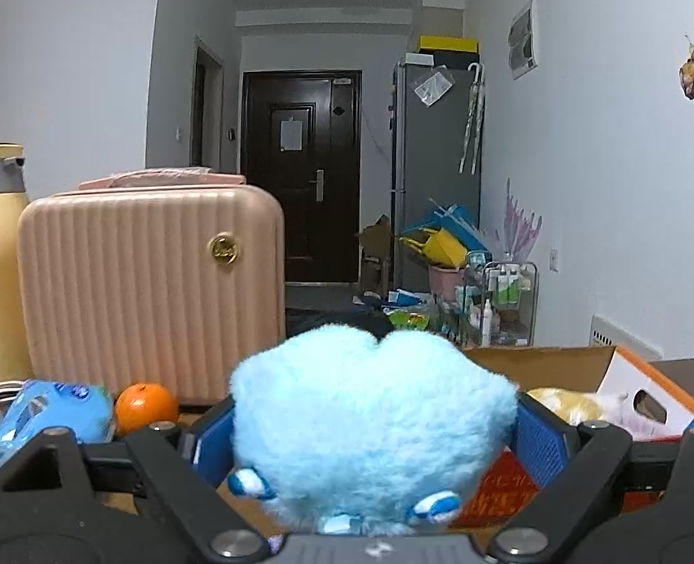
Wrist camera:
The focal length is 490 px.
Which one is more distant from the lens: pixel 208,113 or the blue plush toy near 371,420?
pixel 208,113
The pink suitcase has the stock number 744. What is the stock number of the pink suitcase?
The pink suitcase's stock number is 744.
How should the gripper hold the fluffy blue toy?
Squeeze it gently from both sides, just firmly enough that the soft toy doesn't slip out.
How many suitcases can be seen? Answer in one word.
One
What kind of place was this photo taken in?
It was taken indoors in a home, with white walls and a dark door at the back.
